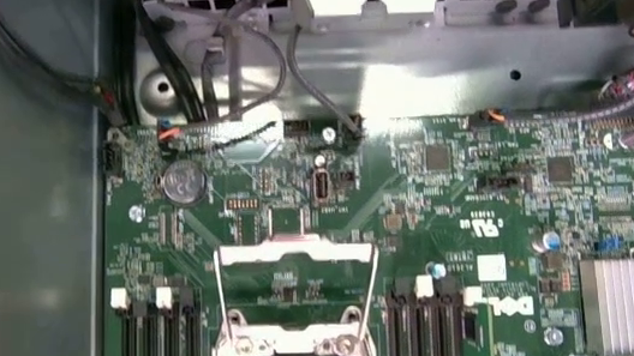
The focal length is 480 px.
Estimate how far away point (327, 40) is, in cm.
25.2
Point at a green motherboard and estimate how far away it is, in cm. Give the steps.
Location: (478, 218)
Opposite edges: (105, 309), (584, 309)
Span in pixels = 584 − 105 = 479 px
Real span ≈ 22.6 cm
Depth = focal length × real span / span in pixels = 480 × 22.6 / 479 = 22.6 cm
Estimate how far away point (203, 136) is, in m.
0.23
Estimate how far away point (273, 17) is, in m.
0.25
